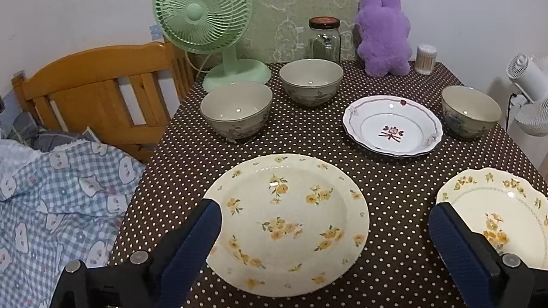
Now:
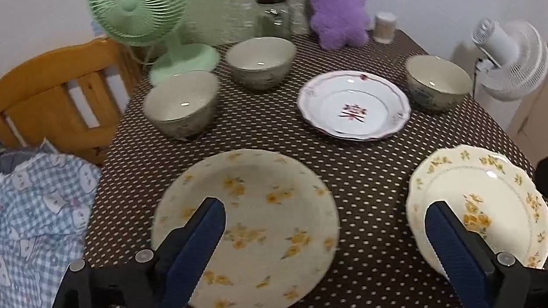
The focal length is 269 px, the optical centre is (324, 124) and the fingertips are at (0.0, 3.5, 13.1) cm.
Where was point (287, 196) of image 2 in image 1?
[325, 197]
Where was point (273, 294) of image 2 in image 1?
[302, 278]
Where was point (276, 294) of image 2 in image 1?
[305, 278]
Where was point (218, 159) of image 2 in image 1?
[265, 160]
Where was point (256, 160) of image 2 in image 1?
[300, 164]
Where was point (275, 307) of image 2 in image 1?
[303, 289]
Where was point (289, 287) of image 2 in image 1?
[318, 273]
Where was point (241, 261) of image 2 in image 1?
[276, 249]
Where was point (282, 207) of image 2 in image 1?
[319, 207]
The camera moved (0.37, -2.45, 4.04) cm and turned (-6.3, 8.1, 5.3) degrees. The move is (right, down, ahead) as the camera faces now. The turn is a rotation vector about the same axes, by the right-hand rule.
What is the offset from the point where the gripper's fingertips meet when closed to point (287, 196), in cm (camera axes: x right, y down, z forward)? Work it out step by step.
Same point in image 1: (325, 197)
Lens distortion: small
Corrected for the turn = (325, 197) rotated by (6.3, -8.1, -5.3) degrees = (292, 168)
Shift in y = 168 − 196 = -28 px
Pixels from centre = 168 − 124 = 44 px
Depth = (focal length × move down − pixels from centre × move ahead) ÷ shift = (269 × (-2.45) − 44 × 4.04) ÷ (-28) = (-659.05 − 177.76) ÷ (-28) = -836.81 ÷ (-28) = 29.9 cm
Right of the camera ≈ -4.2 cm
Down from the camera ≈ 8.3 cm
From the fingertips = (right, down, depth) − fingertips = (-4.2, 8.3, 29.9) − (0.0, 3.5, 13.1) = (-4.2, 4.8, 16.8) cm
Between the fingers? no
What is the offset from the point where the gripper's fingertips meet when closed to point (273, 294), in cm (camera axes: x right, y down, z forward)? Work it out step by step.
Same point in image 1: (302, 278)
Lens distortion: too large to triangulate
Depth ≈ 20.2 cm
Right of the camera ≈ -4.6 cm
Down from the camera ≈ 15.1 cm
From the fingertips = (right, down, depth) − fingertips = (-4.6, 15.1, 20.2) − (0.0, 3.5, 13.1) = (-4.6, 11.6, 7.1) cm
Between the fingers? no
